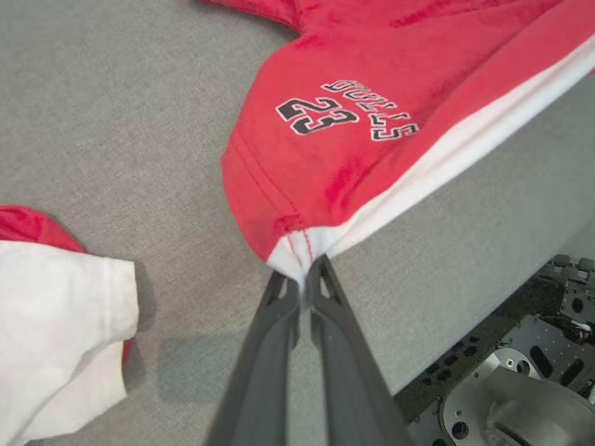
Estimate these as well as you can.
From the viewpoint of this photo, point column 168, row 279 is 21.1 cm away.
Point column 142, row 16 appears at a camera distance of 24.2 cm.
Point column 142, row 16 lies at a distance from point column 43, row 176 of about 14.3 cm.
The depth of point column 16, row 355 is 16.2 cm.
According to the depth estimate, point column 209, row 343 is 21.0 cm from the camera.
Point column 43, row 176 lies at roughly 21.4 cm from the camera.
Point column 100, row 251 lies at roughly 20.8 cm from the camera.
